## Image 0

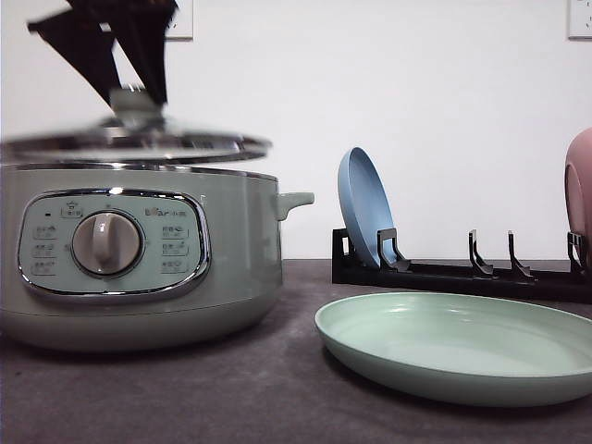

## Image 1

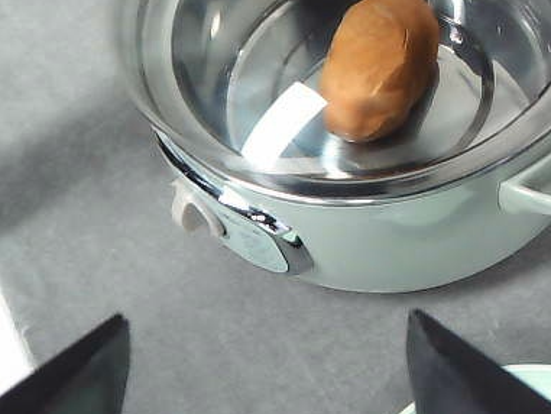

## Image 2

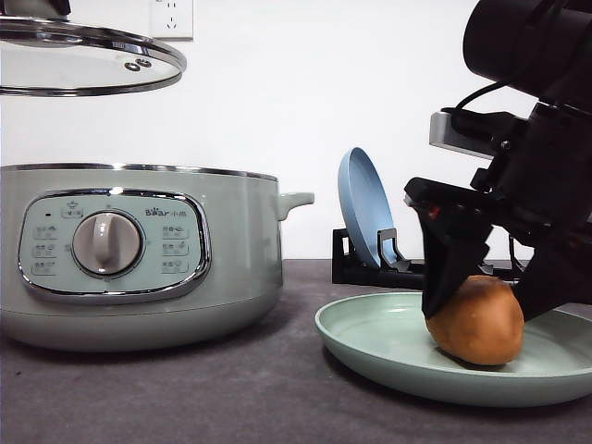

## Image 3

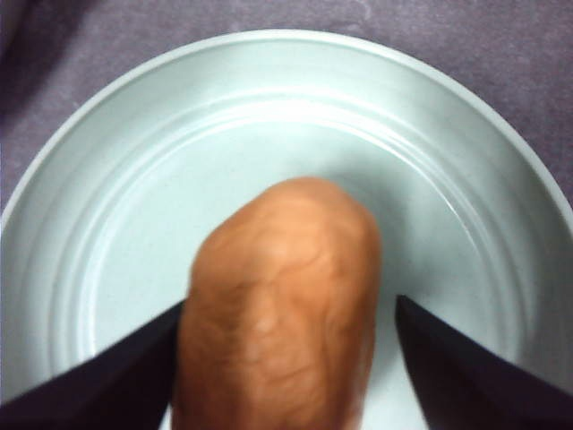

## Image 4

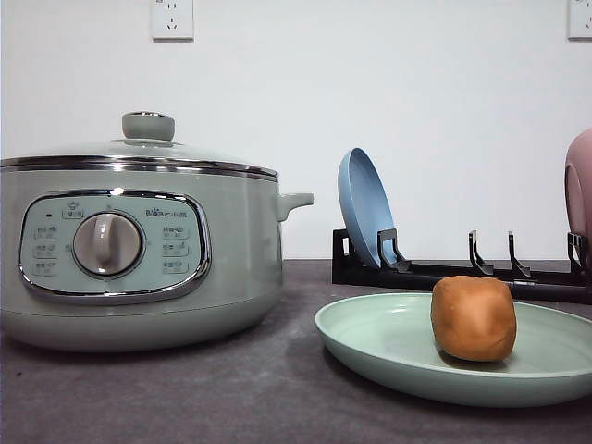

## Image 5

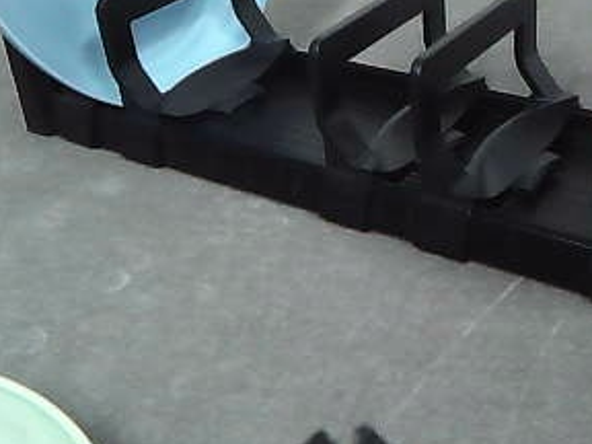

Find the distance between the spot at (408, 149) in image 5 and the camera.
The distance from the camera to the spot at (408, 149) in image 5 is 40.3 centimeters.
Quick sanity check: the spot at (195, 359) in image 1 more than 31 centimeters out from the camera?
yes
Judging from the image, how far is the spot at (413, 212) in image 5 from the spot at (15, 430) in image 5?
The 3D distance between the spot at (413, 212) in image 5 and the spot at (15, 430) in image 5 comes to 17.2 centimeters.
